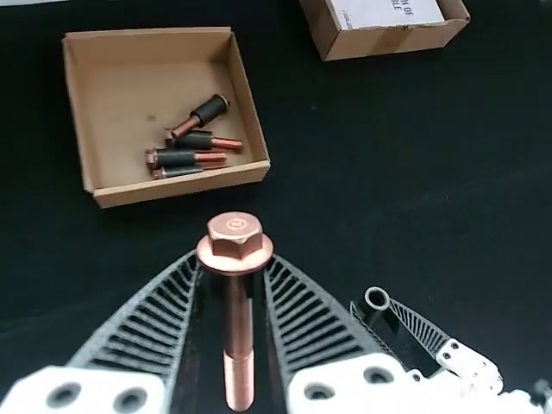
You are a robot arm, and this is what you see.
Input: Which is nearest the camera out of the copper bolt located at (x=234, y=248) and pixel (x=222, y=183)?
Output: The copper bolt located at (x=234, y=248).
Input: distance camera pixel (x=412, y=106)
(Unit: centimeters) No need to be exact.
Output: 50 cm.
Input: Hey, which is nearer the camera, pixel (x=138, y=332) or pixel (x=496, y=228)?
Output: Pixel (x=138, y=332).
Input: how far pixel (x=383, y=249) from the copper bolt located at (x=234, y=248)
(Unit: centimeters) No need to be exact.
Output: 33 cm.
